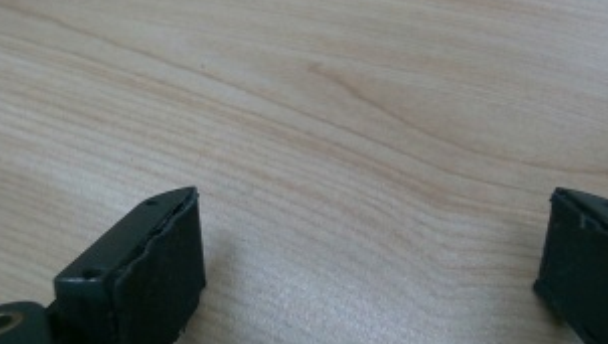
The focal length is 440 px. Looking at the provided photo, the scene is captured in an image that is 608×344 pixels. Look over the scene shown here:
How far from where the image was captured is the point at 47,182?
0.12 meters

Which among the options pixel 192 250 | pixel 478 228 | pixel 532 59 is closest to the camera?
pixel 192 250

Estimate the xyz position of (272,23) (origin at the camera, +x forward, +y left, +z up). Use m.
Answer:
(0.139, 0.010, 0.047)

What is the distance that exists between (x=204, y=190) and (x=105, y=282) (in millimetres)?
55

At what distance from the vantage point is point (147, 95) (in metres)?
0.13

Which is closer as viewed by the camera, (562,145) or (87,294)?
(87,294)

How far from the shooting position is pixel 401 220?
10.5 cm

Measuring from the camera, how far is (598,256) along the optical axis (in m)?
0.07

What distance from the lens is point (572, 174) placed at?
4.21 inches

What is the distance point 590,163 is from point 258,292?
0.09 meters

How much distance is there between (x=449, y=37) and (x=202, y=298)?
10.2cm

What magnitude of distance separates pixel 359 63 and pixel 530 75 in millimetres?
49

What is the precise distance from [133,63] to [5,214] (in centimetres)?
5.4

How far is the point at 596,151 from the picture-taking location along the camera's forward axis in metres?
0.11

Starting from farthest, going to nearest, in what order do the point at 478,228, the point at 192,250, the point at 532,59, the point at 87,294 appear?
1. the point at 532,59
2. the point at 478,228
3. the point at 192,250
4. the point at 87,294

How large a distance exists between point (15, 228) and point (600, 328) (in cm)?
12.9

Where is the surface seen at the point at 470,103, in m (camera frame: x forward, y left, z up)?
(0.119, -0.046, 0.019)

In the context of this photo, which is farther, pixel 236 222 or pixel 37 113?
pixel 37 113

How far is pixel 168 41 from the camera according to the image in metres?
0.14

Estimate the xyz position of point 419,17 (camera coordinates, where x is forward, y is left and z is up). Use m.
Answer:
(0.136, -0.036, 0.049)

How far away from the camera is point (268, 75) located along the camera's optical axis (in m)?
0.13

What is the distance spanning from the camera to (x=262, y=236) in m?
0.11

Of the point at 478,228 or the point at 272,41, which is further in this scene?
the point at 272,41
